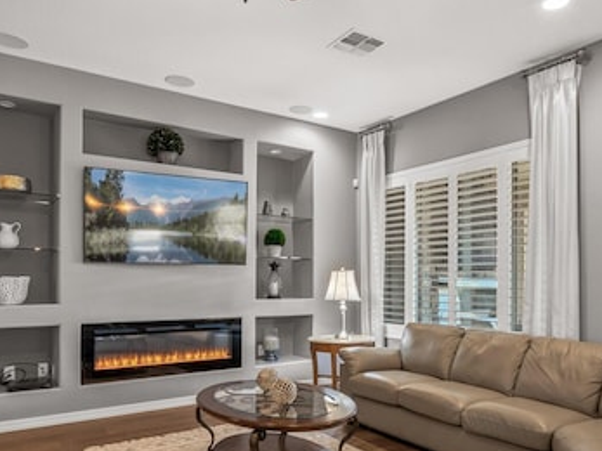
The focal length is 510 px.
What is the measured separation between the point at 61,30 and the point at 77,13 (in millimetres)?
328

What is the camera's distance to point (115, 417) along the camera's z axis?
4.36 m

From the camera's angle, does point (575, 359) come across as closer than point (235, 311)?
Yes

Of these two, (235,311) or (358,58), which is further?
(235,311)

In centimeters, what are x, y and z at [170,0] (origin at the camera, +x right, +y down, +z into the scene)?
(-79, -137, 340)

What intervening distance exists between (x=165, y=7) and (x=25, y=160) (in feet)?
7.28

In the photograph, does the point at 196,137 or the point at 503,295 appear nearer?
the point at 503,295

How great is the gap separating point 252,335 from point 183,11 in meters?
3.07

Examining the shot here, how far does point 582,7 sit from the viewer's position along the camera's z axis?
3.30m

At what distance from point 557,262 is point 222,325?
315cm

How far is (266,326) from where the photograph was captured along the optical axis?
5.85 metres

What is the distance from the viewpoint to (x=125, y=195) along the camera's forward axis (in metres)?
4.74

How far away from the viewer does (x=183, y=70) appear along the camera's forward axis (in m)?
4.48

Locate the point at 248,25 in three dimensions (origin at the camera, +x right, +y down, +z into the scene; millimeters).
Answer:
(-341, -1337, 3674)

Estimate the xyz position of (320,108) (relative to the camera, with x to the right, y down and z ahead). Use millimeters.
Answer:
(210, -1162, 5359)

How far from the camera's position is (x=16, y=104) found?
458 centimetres

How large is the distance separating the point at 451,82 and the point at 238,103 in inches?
81.2

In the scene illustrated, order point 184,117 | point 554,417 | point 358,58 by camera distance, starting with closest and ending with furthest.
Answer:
1. point 554,417
2. point 358,58
3. point 184,117

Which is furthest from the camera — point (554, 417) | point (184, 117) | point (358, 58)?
point (184, 117)

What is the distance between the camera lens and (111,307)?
4574 mm

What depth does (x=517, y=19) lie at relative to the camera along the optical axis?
3.47 metres

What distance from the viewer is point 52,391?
4247 millimetres

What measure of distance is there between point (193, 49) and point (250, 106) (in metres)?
1.33
